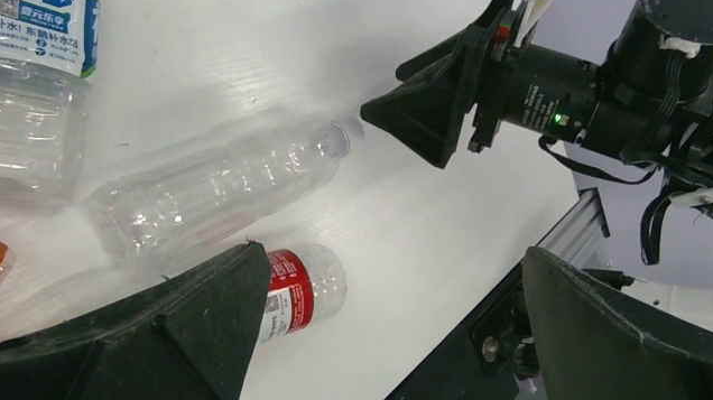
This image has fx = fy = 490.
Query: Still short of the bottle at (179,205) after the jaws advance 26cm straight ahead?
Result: nope
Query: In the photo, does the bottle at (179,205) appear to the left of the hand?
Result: yep
